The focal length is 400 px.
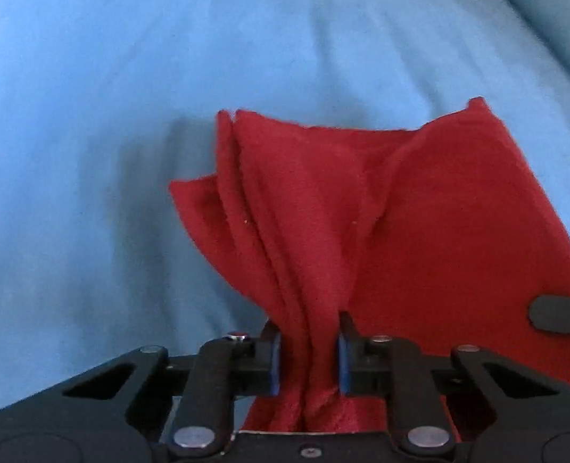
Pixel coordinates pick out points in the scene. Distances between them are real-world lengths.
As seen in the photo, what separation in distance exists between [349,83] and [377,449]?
0.341 m

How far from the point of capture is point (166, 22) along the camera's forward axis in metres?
0.323

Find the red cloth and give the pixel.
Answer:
(401,236)

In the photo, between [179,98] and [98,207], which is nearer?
[98,207]

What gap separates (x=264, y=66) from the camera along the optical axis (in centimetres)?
32.5

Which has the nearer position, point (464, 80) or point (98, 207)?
point (98, 207)

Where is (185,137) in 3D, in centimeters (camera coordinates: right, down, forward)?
(-6.8, -6.4, 25.9)

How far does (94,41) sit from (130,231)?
0.194m

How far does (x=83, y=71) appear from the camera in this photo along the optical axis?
0.264 meters

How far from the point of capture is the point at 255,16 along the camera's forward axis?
367mm

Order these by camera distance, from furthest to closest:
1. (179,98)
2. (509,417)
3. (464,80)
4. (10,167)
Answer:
(464,80) → (179,98) → (10,167) → (509,417)

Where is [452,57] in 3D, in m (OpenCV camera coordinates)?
(0.217, -0.232, 0.453)

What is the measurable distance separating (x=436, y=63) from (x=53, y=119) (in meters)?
0.417

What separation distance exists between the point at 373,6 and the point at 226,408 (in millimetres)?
544

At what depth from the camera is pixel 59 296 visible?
181 millimetres

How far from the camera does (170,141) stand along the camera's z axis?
254mm

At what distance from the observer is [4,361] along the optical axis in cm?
15.4

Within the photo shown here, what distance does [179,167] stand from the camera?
9.66 inches
